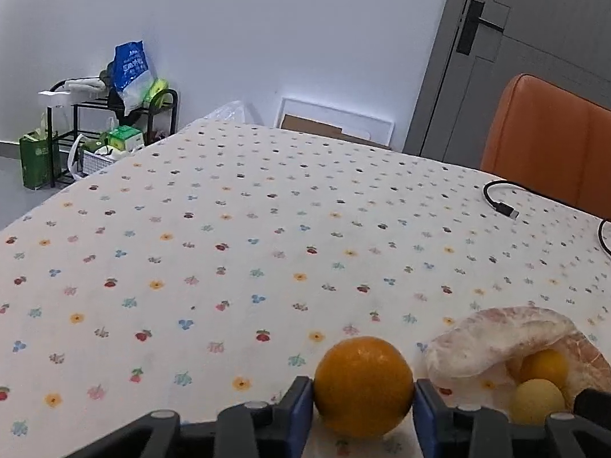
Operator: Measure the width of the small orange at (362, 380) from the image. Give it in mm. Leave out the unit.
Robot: 34
